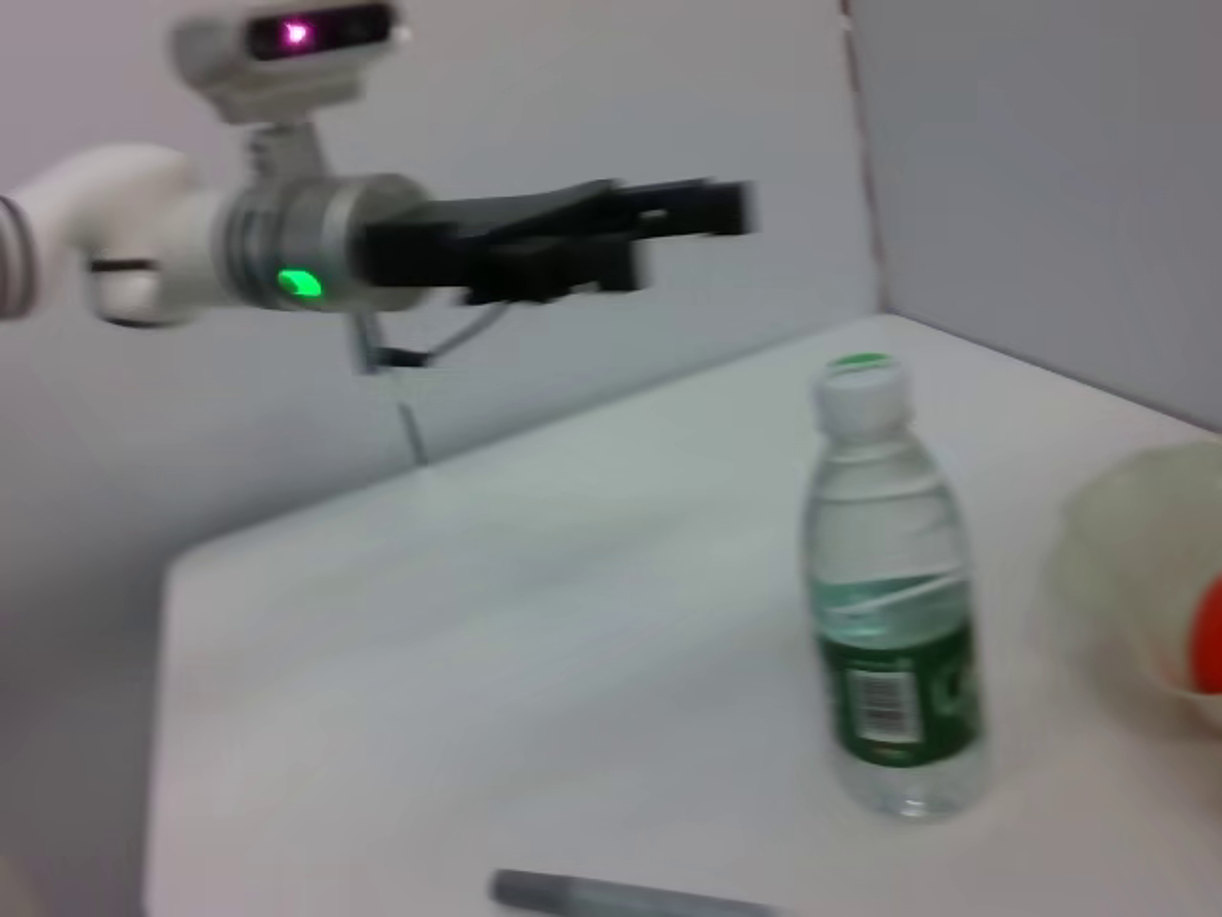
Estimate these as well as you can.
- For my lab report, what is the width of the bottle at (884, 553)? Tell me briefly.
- roughly 5.4 centimetres
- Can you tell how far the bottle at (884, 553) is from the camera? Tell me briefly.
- 39.9 centimetres, roughly.
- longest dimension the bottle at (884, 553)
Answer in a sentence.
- It comes to about 17.7 centimetres.
